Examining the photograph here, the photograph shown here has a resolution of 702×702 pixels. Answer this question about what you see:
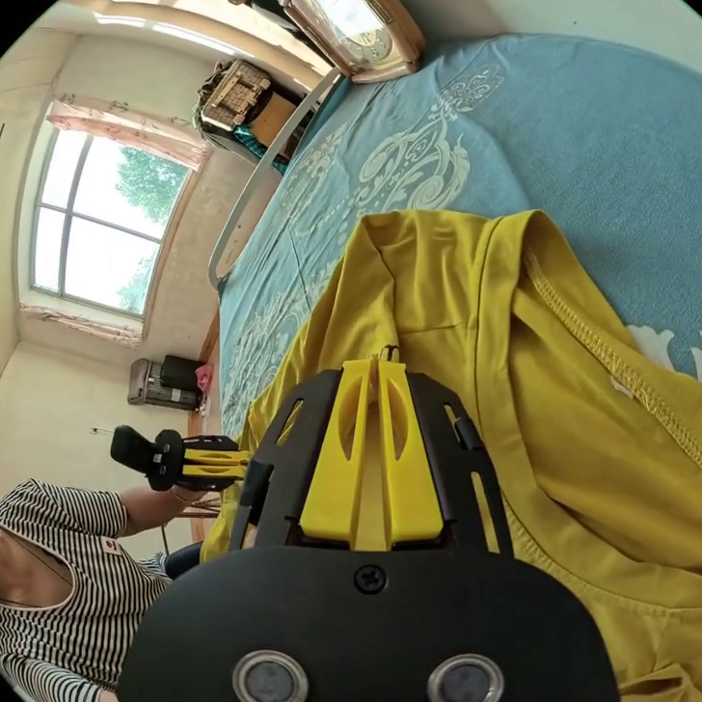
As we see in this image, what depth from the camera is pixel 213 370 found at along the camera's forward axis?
13.516 feet

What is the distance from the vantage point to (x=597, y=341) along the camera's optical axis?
12.9 cm

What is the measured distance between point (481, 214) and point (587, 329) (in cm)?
16.5

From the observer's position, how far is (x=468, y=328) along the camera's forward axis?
218 mm

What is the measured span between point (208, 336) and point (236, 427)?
4313mm

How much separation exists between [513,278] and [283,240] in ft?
2.15

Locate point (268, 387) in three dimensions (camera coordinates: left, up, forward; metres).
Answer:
(0.149, -0.063, 0.474)

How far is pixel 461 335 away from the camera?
0.22 m

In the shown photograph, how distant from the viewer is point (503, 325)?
188mm

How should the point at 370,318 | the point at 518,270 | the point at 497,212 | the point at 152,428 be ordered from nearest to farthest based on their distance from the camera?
the point at 518,270
the point at 497,212
the point at 370,318
the point at 152,428

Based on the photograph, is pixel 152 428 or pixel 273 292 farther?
pixel 152 428

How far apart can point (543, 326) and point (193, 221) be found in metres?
4.01

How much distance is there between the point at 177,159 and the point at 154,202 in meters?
0.80

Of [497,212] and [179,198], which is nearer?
[497,212]

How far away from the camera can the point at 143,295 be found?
3.68m

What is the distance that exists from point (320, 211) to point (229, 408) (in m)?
0.55

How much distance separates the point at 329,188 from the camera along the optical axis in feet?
1.87

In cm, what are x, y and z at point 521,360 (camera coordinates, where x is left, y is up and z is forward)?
(-12.5, -0.5, 17.4)

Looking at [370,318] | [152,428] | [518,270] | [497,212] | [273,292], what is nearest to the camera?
[518,270]

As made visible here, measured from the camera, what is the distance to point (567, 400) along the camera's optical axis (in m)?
0.14

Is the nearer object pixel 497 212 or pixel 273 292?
pixel 497 212

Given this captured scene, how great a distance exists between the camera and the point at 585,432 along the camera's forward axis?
0.12 m

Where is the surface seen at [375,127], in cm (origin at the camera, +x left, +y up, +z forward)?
(-4.4, 49.7, 48.6)
